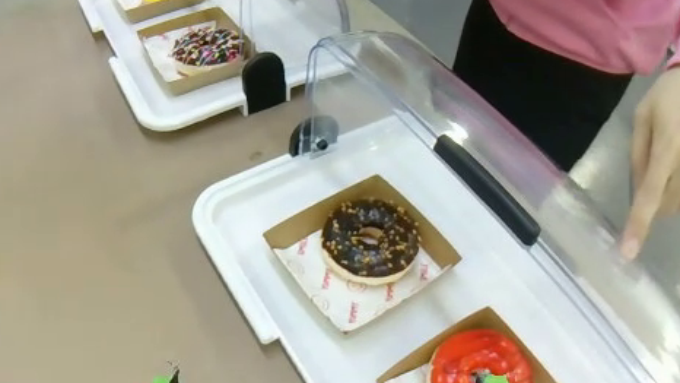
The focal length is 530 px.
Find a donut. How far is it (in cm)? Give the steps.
Location: (369, 240)
Opposite edges: (321, 241), (419, 241)
Span in pixels = 419 - 321 = 98 px
Real span ≈ 9.2 cm
Depth = focal length × real span / span in pixels = 530 × 9.2 / 98 = 49.8 cm
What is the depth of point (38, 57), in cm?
70.6
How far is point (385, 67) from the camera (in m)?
0.422
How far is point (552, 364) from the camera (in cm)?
45.5
